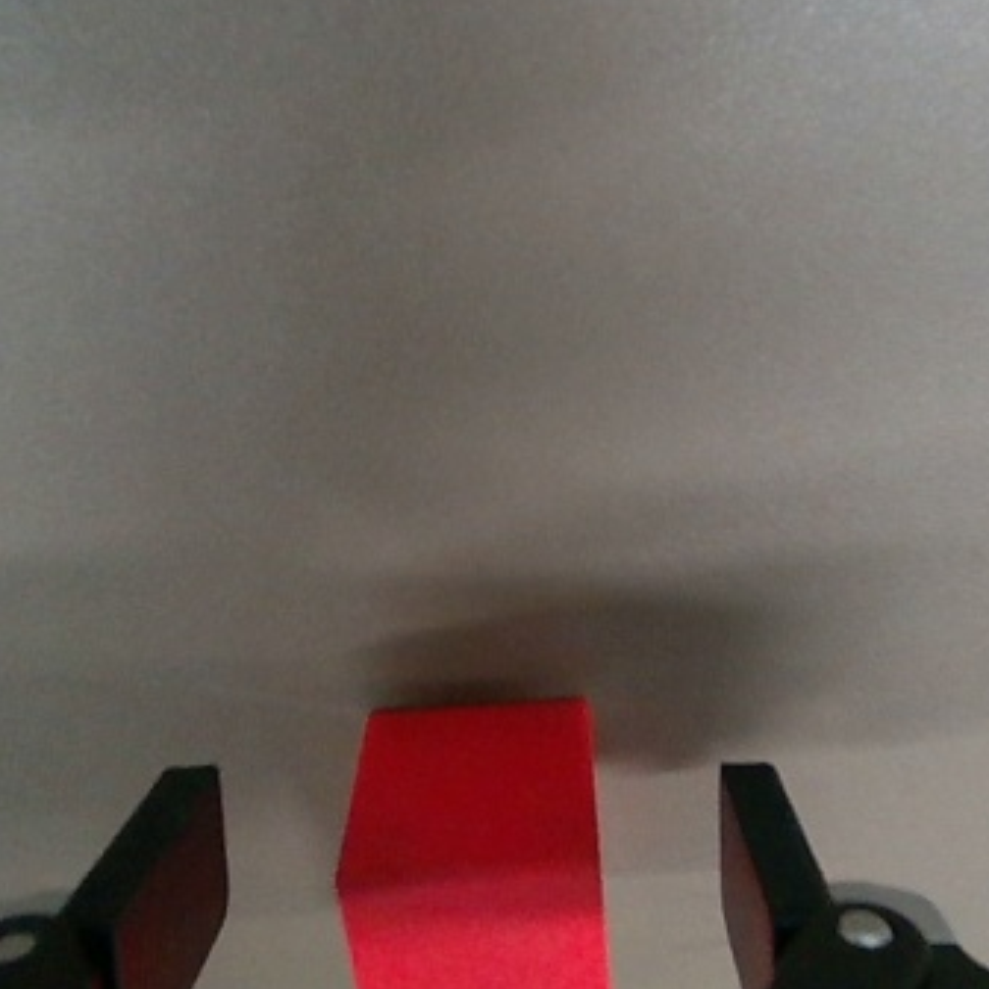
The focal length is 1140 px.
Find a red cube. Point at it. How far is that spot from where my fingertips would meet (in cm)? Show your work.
Where the fingertips would meet: at (470, 807), depth ≈ 16.4 cm
Red cube: at (472, 916), depth ≈ 15.0 cm
Ahead = object depth - fingertip depth = 15.0 - 16.4 = -1.4 cm
Right of the fingertips ≈ 0.1 cm
Down from the fingertips ≈ 1.0 cm
Straight-line distance = sqrt(ahead^2 + right^2 + down^2) = sqrt((-1.4)^2 + 0.1^2 + 1.0^2) = 1.7 cm
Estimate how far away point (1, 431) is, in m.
0.16
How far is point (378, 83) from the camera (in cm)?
14.2
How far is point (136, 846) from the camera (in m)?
0.13
